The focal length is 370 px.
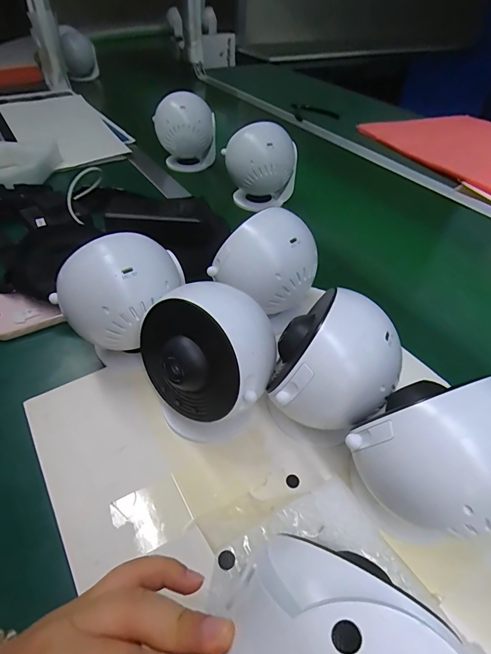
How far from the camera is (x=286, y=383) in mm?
258

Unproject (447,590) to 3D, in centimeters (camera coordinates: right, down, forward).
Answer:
(13.6, 17.7, 25.0)

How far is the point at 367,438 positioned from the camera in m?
0.23

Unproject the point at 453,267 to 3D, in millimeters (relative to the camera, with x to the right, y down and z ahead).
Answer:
(646, -186, 1160)

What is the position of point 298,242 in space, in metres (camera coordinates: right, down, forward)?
(0.049, -0.078, 0.346)

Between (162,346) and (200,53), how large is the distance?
1.32 m

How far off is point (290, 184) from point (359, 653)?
606 mm

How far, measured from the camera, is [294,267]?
1.129 feet

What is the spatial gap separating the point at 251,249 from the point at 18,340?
0.875 ft

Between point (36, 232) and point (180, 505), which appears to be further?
point (36, 232)

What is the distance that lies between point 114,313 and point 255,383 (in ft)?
0.42

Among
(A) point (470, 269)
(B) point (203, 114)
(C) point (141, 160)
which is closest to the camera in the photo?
(B) point (203, 114)

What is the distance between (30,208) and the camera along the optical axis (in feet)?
1.75

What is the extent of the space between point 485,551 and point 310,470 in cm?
13.3

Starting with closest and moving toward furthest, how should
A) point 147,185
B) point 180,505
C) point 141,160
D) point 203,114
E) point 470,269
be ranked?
point 180,505
point 147,185
point 203,114
point 141,160
point 470,269

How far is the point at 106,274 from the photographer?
30.0 cm

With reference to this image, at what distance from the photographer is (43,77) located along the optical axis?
3.637ft

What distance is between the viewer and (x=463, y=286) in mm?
1160

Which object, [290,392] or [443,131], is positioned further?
[443,131]

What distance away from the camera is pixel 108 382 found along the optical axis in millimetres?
362

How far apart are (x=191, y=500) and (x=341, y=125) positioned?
1022 millimetres

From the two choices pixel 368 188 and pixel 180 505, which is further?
pixel 368 188

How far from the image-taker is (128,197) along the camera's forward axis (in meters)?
0.54
